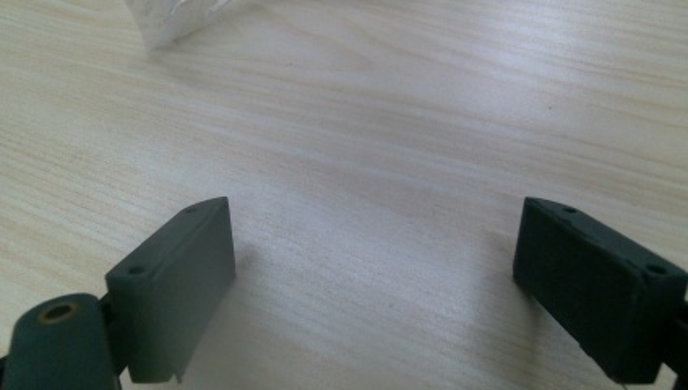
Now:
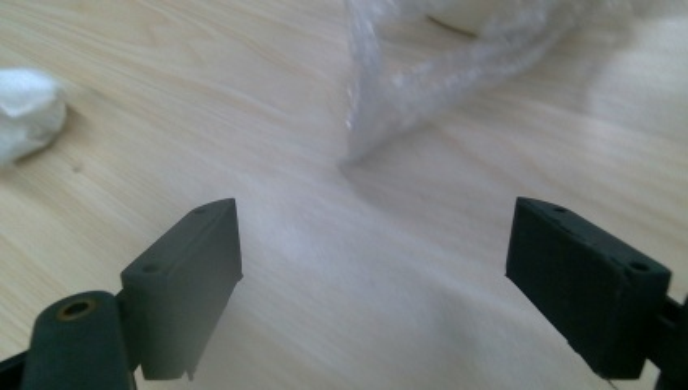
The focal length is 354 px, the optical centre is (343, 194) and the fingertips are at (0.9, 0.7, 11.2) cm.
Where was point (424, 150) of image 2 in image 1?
[246, 28]
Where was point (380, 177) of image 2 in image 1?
[198, 59]
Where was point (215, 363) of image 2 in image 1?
out of view
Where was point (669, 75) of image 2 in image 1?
out of view
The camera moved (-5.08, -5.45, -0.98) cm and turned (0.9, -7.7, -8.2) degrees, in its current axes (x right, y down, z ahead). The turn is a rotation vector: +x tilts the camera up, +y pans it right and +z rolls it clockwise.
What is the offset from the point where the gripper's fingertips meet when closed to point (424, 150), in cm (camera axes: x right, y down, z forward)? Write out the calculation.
In image 1: (246, 28)
Lens distortion: small
With the camera's turn undone = (246, 28) rotated by (-0.9, 7.7, 8.2) degrees = (319, 30)
Disparity in y = 30 - 150 = -120 px
Pixels from centre = 30 - 194 = -164 px
Depth = (focal length × move down - pixels from centre × move ahead) / disparity = (354 × (-5.45) - (-164) × (-0.98)) / (-120) = (-1929.3 - 160.72) / (-120) = -2090.02 / (-120) = 17.4 cm
Right of the camera = (x - centre x) × depth / focal length = (424 - 343) × 17.4 / 354 = 4.0 cm
Down from the camera = (y - centre y) × depth / focal length = (150 - 194) × 17.4 / 354 = -2.2 cm
Offset = (right, down, depth) - fingertips = (4.0, -2.2, 17.4) - (0.9, 0.7, 11.2) = (3.1, -2.9, 6.2) cm
Between the fingers? no
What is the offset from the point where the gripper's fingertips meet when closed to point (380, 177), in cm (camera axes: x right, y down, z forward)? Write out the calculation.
In image 1: (198, 59)
Lens distortion: small
With the camera's turn undone = (198, 59) rotated by (-0.9, 7.7, 8.2) degrees = (270, 56)
Disparity in y = 56 - 177 = -121 px
Pixels from centre = 56 - 194 = -138 px
Depth = (focal length × move down - pixels from centre × move ahead) / disparity = (354 × (-5.45) - (-138) × (-0.98)) / (-121) = (-1929.3 - 135.24) / (-121) = -2064.54 / (-121) = 17.1 cm
Right of the camera = (x - centre x) × depth / focal length = (380 - 343) × 17.1 / 354 = 1.8 cm
Down from the camera = (y - centre y) × depth / focal length = (177 - 194) × 17.1 / 354 = -0.8 cm
Offset = (right, down, depth) - fingertips = (1.8, -0.8, 17.1) - (0.9, 0.7, 11.2) = (0.9, -1.5, 5.9) cm
Between the fingers? no
